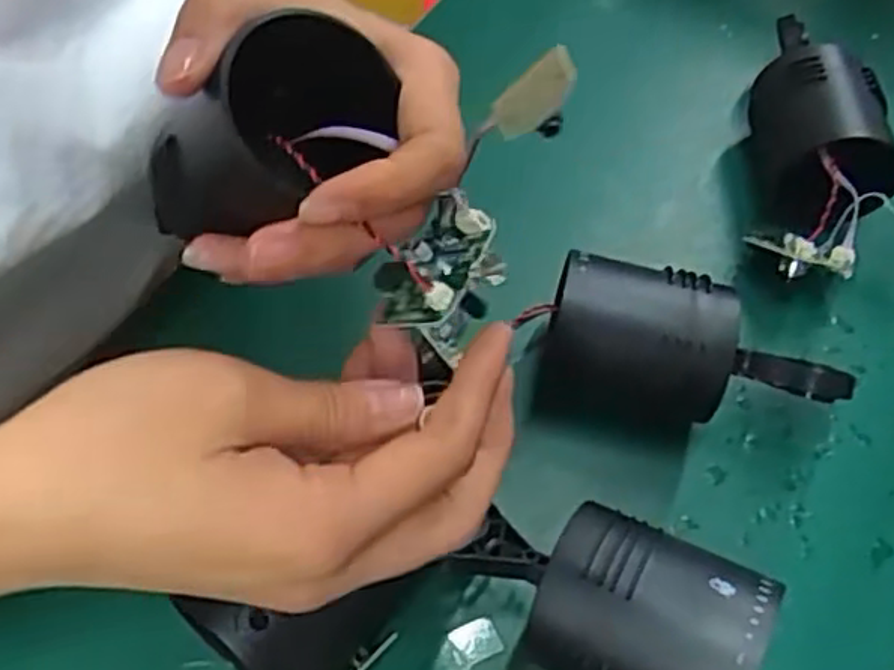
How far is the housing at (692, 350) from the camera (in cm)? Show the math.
Edges: (543, 330), (854, 385)
Real span ≈ 12.2 cm
Span in pixels = √((854 − 543)² + (385 − 330)²) = 316 px
Focal length ≈ 900 px
Depth = focal length × real span / span in pixels = 900 × 12.2 / 316 = 34.7 cm
